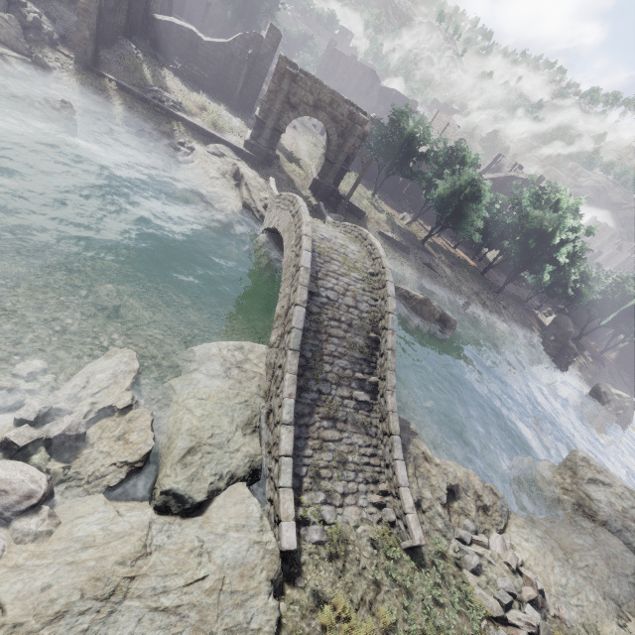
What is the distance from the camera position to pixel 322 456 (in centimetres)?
905

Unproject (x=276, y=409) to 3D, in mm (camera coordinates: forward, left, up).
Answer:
(9000, 1167, -2602)

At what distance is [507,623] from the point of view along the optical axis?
8.13 metres

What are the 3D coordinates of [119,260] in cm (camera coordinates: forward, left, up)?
(1261, 786, 227)

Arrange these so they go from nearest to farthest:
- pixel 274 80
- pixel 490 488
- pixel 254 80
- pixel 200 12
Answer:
pixel 490 488 → pixel 274 80 → pixel 254 80 → pixel 200 12

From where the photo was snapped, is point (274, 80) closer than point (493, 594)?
No

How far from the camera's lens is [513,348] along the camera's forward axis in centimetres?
3278

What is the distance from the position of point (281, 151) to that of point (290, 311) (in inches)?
867

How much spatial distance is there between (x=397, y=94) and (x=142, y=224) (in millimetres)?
75447

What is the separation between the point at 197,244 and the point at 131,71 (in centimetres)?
1506

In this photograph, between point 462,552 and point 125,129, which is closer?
point 462,552

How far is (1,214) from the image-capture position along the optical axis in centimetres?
1127

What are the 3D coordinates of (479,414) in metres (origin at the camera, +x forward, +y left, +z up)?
(20.17, -10.31, -6.15)

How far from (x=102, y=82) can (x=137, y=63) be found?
3.97m

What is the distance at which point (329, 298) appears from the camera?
1146 centimetres

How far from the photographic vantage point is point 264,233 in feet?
58.6

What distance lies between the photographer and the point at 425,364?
20.1 m

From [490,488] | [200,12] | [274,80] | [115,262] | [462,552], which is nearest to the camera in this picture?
[462,552]

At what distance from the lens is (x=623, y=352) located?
5638 cm

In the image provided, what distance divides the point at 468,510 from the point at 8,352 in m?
14.3

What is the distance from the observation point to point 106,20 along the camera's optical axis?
67.1ft

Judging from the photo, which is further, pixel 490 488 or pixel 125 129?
pixel 125 129

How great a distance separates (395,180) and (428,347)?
2976cm
